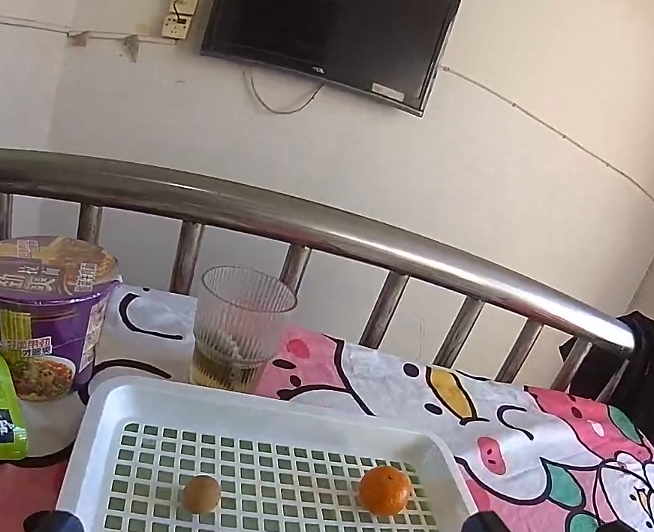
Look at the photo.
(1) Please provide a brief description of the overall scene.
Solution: A shallow basket holding two round items rests on a colourful cartoon-print fabric, with a tumbler and packaged food nearby. Behind them is a curved railing, and a switched-off television is mounted on a plain wall.
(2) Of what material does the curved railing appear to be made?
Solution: Polished metal
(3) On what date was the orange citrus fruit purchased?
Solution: The photo does not show when the fruit was purchased, so I cannot tell.
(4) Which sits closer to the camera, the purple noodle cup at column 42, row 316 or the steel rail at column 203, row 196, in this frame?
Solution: purple noodle cup
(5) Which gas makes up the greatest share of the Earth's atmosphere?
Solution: Nitrogen
